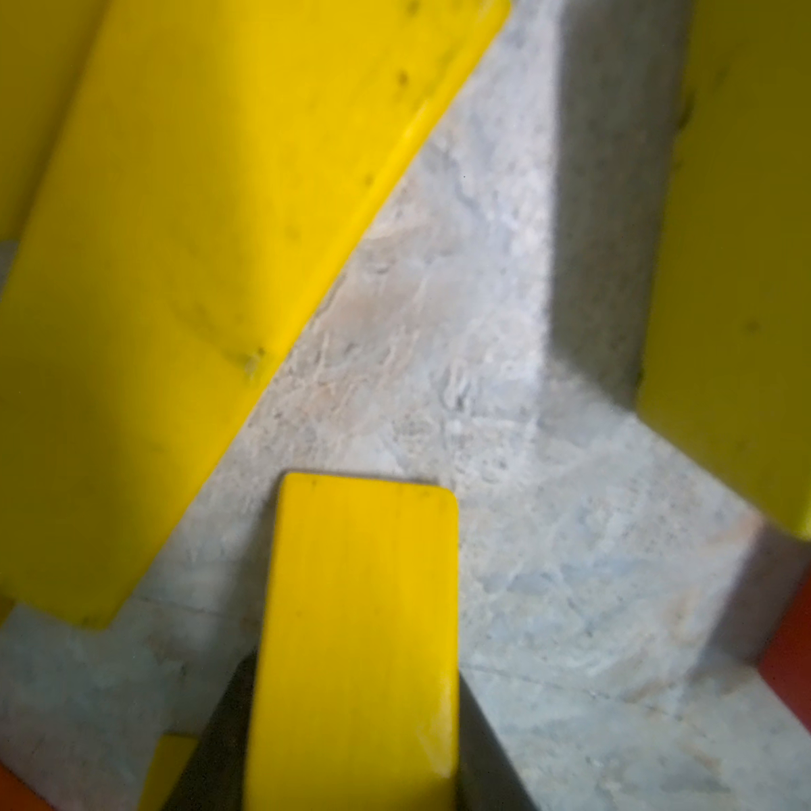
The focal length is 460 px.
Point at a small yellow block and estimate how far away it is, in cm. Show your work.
Position in the image: (355, 691)
Opposite edges: (262, 641), (456, 654)
Size in the image = √((456 - 262)² + (654 - 641)²) = 194 px
Actual size ≈ 2.9 cm
Depth = focal length · actual size / size in the image = 460 · 2.9 / 194 = 6.9 cm
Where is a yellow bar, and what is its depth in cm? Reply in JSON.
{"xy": [255, 113], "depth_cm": 4.5}
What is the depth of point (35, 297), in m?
0.05
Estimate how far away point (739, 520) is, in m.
0.08
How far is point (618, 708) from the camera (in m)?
0.10
